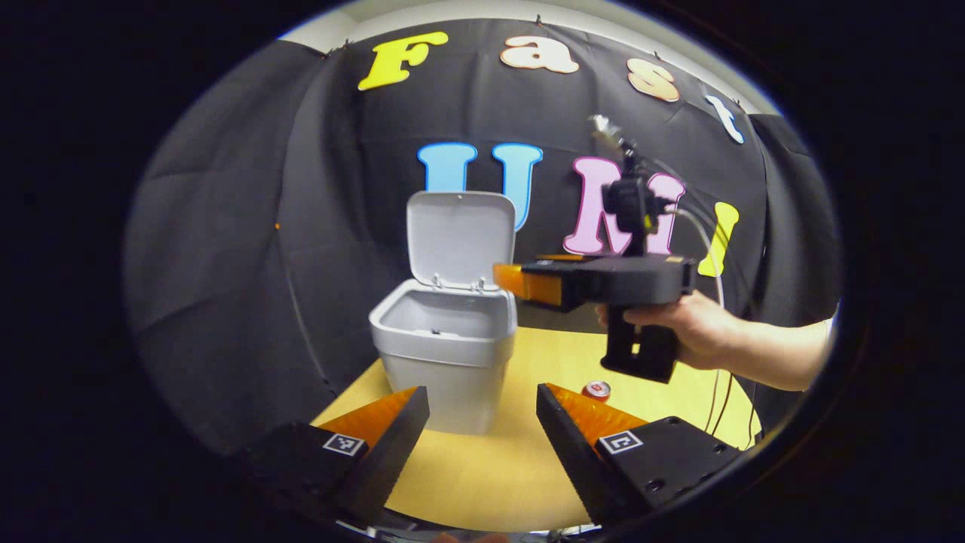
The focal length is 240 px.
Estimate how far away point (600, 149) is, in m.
0.500
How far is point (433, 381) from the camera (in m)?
0.337
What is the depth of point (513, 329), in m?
0.327
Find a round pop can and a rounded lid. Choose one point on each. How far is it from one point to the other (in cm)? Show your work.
Round pop can: at (598, 389), depth ≈ 40.6 cm
Rounded lid: at (461, 223), depth ≈ 41.4 cm
Offset in the image plane ≈ 45.8 cm
Depth offset = 41.4 - 40.6 = 0.8 cm
Straight-line distance = sqrt(offset in the image plane^2 + depth offset^2) = sqrt(45.8^2 + 0.8^2) = 45.8 cm
